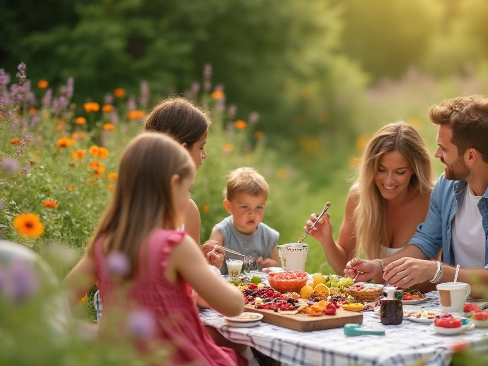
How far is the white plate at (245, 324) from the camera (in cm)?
269.3
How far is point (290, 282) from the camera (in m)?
3.240
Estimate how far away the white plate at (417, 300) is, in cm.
305.7
